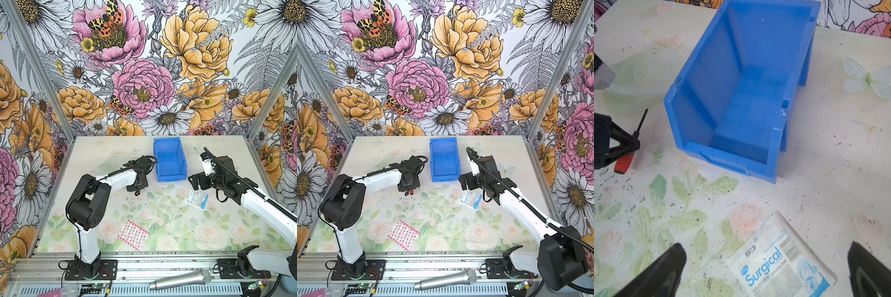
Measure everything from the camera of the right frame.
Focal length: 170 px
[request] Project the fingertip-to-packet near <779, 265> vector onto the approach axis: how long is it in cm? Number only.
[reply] 7.7
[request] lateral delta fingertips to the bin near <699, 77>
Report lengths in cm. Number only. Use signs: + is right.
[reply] -9.4
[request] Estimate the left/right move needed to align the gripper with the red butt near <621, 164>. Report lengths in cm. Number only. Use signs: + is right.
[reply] -23.8
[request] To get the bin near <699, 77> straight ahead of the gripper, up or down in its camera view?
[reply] up
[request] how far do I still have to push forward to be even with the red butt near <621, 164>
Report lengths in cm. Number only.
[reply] 18.1
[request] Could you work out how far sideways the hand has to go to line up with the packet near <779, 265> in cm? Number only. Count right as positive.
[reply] +2.0
